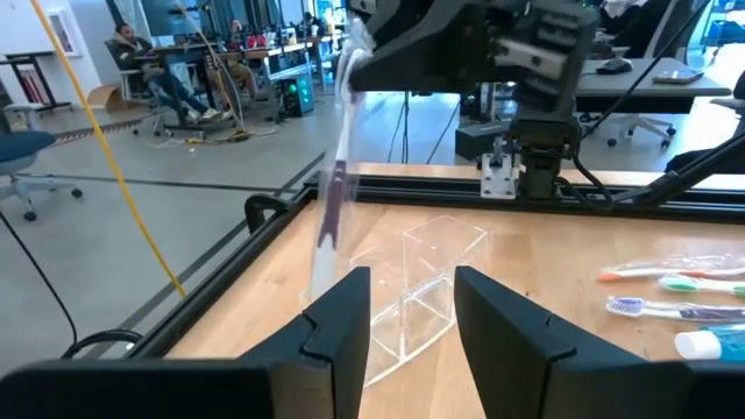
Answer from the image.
[request] How far left or right of the fingertips is the toothbrush at (624, 306)?
[reply] Right 22.9 centimetres.
[request] Tell the distance of the fingers tips to the blue toothpaste tube.
[reply] 34.3 centimetres.
[request] how far forward must the claw go to be level with the toothbrush at (624, 306)
[reply] 21.2 centimetres.
